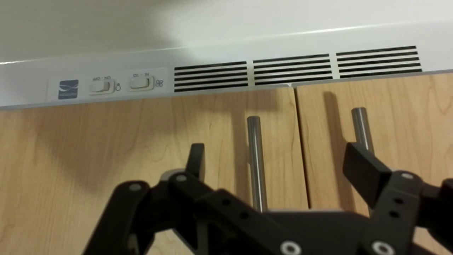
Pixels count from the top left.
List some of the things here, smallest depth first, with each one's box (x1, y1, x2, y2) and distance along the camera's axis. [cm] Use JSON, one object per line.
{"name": "wooden cabinet", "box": [297, 74, 453, 254], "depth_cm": 24.5}
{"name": "wooden cabinet", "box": [0, 88, 308, 254], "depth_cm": 26.5}
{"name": "white range hood", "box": [0, 0, 453, 109], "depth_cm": 29.9}

